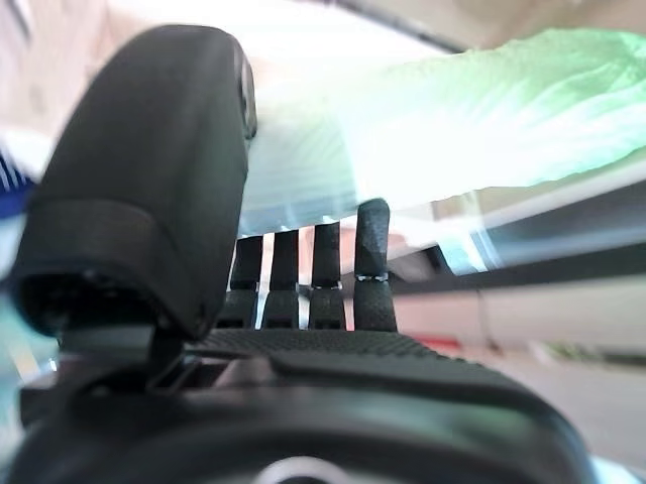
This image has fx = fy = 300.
the surface at (110, 264) depth - 4.0 centimetres
Distance (the surface at (110, 264), the surface at (80, 333)) - 1.6 centimetres
the surface at (80, 333) camera depth - 4.7 centimetres
